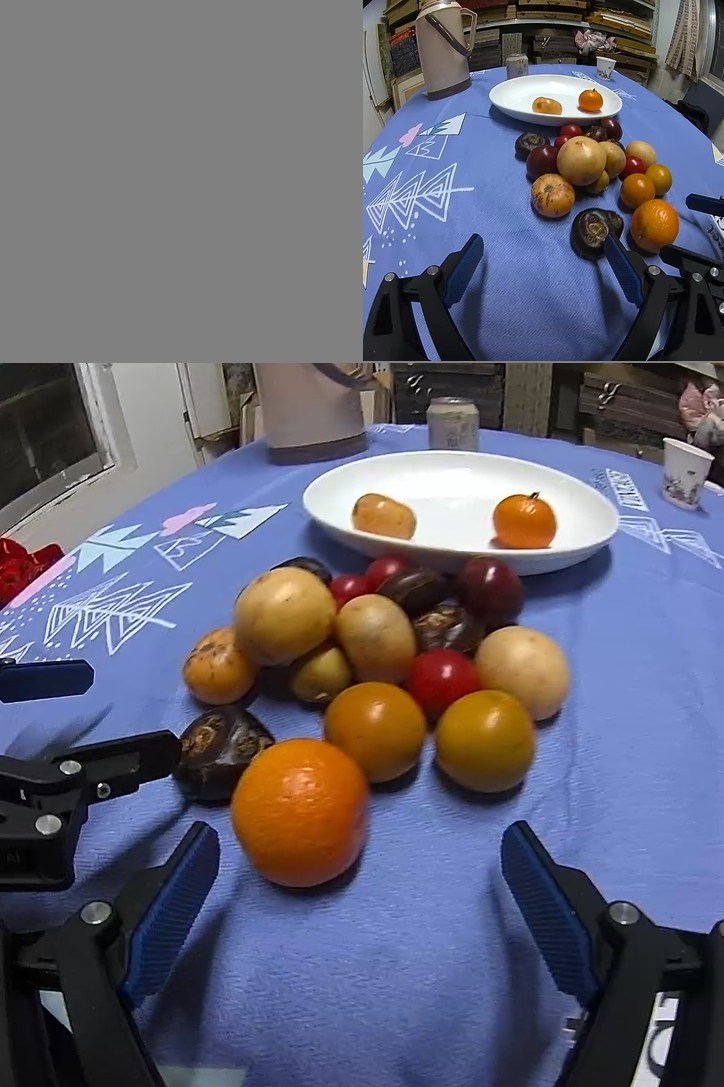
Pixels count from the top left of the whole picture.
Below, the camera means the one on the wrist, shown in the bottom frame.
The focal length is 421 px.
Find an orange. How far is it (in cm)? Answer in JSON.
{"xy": [301, 812], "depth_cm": 11.8}
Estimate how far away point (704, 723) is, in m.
0.16
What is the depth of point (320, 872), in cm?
12.1
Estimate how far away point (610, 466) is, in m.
0.47
